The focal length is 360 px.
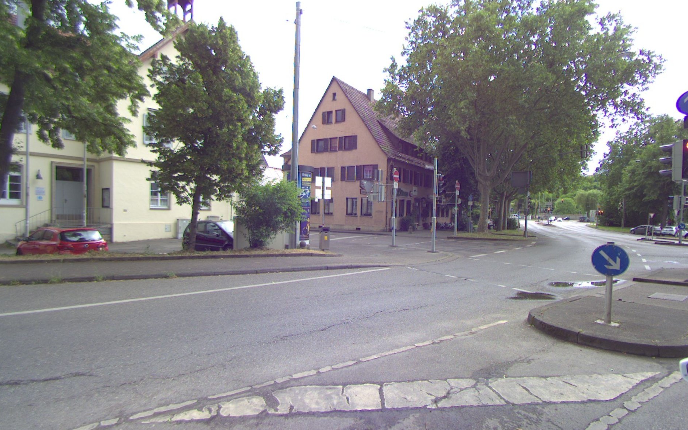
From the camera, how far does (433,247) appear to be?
55.7 ft

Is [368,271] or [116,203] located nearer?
[368,271]

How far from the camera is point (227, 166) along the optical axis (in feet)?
32.5

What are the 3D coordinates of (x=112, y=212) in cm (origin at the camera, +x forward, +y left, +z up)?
(2052, 1307, 12)

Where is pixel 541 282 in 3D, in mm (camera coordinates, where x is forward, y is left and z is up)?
(8746, -4828, -1581)

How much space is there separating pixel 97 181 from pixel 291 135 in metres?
14.8

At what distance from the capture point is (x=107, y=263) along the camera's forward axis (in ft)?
28.3

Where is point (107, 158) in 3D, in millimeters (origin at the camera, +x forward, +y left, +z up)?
(20632, 13393, 3084)

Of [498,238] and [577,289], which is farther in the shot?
[498,238]

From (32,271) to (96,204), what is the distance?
16.9 m

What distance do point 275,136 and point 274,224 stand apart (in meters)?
2.90

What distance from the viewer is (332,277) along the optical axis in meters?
8.57

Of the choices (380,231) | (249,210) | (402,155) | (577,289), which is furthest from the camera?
(402,155)

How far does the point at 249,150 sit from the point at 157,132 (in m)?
2.77

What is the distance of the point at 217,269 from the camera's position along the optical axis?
8.61 metres

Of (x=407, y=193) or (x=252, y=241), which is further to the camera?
(x=407, y=193)

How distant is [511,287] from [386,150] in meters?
25.8

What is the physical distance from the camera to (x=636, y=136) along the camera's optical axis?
71740mm

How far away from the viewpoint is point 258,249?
11409 mm

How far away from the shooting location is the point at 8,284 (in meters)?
6.71

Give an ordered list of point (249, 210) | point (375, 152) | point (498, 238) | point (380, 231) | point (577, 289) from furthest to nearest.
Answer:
point (375, 152) > point (380, 231) > point (498, 238) > point (249, 210) > point (577, 289)

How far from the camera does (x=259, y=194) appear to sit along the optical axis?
11595 millimetres

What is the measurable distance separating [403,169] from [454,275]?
27.2 metres
